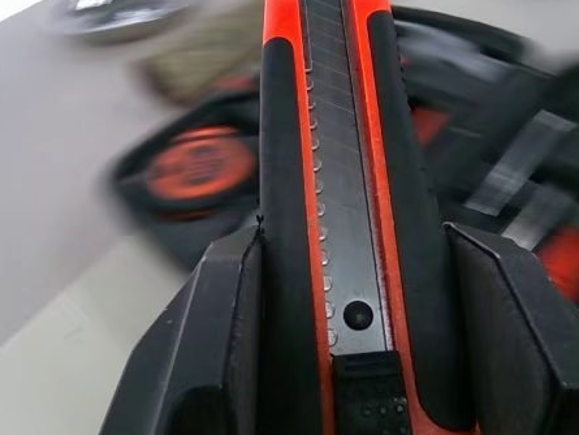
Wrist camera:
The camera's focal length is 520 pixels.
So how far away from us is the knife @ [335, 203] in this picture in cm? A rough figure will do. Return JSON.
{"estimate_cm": 9}
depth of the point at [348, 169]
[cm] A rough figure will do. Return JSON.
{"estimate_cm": 10}
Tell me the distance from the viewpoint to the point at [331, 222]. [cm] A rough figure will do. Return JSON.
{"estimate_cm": 9}
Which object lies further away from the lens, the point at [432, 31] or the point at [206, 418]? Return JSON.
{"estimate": "point at [432, 31]"}
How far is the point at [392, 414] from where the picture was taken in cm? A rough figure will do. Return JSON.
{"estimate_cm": 7}
